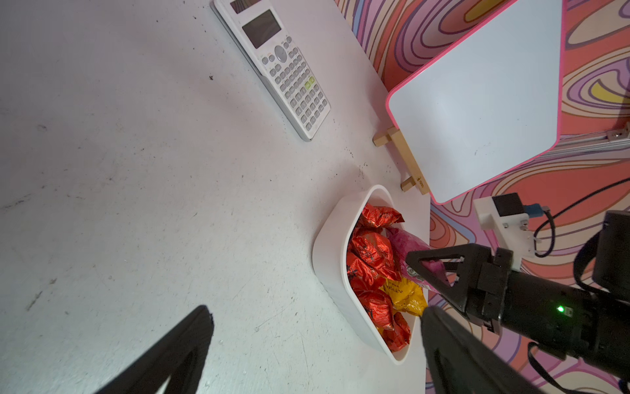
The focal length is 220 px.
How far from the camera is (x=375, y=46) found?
0.495m

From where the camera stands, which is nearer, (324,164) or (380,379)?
(324,164)

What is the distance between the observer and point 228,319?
8.30 inches

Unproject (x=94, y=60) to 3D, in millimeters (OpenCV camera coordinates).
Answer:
(-158, -89, 157)

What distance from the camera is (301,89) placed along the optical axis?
0.291m

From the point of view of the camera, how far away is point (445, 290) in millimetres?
250

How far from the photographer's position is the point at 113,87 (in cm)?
16.3

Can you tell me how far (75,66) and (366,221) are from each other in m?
0.314

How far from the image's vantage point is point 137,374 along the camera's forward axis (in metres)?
0.060

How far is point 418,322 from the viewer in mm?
544

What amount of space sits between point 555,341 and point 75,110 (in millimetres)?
419

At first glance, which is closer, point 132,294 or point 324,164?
point 132,294

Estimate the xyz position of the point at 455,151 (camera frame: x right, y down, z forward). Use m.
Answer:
(0.304, -0.086, 0.479)

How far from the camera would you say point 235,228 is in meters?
0.223

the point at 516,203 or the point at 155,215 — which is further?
the point at 516,203

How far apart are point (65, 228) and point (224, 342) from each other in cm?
14.8

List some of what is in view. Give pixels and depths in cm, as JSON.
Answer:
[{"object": "pink sachet", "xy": [406, 244], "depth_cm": 31.5}, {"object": "white table", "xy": [136, 171], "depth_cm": 16.9}, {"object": "pink-framed whiteboard", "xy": [477, 102], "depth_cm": 41.2}, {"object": "calculator", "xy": [283, 68], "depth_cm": 27.1}]

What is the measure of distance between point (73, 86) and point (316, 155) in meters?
0.242
